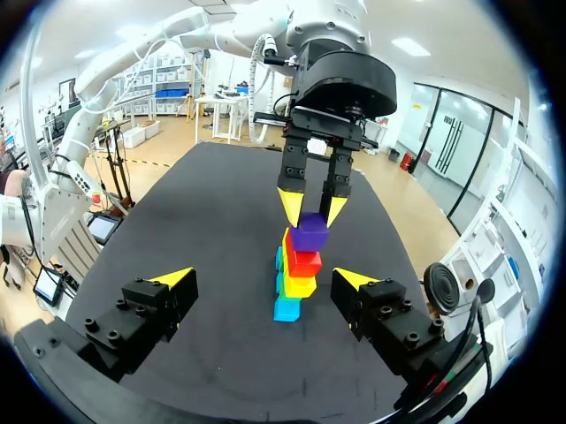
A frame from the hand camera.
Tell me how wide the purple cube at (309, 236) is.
Something like 3.8 cm.
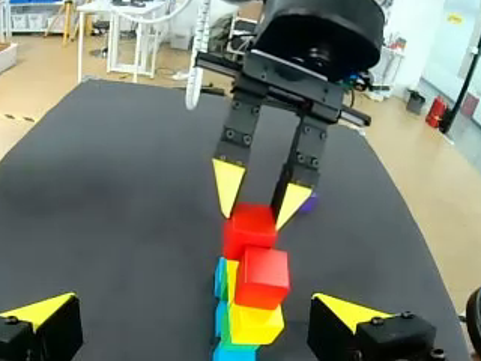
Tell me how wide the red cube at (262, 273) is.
Something like 3.3 cm.
